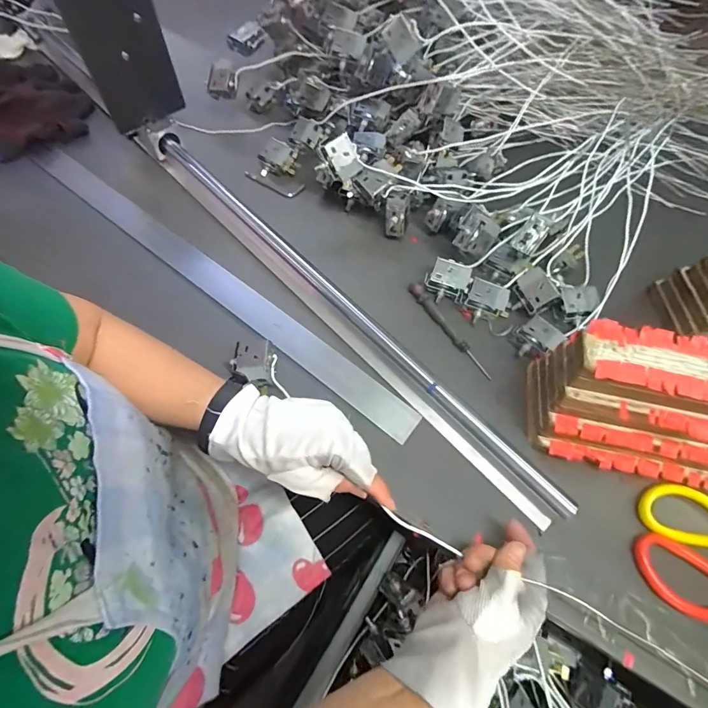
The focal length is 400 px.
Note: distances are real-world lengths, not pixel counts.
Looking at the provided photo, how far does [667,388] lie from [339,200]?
0.431 m

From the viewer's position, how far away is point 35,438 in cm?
20.5

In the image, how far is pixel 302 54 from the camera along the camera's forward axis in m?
0.583

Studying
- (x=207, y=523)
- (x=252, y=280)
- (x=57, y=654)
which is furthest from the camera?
(x=252, y=280)

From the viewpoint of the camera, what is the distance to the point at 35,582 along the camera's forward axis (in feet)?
0.571

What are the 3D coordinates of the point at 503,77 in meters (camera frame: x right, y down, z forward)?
(0.206, -0.381, 0.548)

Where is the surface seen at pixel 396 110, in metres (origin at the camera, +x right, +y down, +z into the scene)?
(0.060, -0.347, 0.566)

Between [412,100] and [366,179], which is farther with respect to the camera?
[412,100]

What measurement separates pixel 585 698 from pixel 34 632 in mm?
465

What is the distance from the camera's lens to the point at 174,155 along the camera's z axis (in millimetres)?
543

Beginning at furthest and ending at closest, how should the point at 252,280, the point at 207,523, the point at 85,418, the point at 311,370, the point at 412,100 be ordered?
the point at 412,100 > the point at 252,280 > the point at 311,370 > the point at 207,523 > the point at 85,418

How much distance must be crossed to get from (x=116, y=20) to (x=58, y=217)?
0.240 meters

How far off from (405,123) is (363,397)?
371mm

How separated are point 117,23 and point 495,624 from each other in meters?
0.681

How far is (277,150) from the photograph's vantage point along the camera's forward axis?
563 millimetres

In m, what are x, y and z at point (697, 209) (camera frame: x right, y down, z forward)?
(0.469, -0.197, 0.543)

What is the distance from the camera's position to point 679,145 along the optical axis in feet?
1.873

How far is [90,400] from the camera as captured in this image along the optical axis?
242 mm

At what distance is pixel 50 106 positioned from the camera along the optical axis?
0.584m

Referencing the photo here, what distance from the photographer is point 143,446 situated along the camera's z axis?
27.4 centimetres

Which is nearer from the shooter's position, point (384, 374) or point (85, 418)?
point (85, 418)

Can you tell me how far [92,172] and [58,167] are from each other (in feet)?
0.159

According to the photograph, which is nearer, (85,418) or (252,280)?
(85,418)
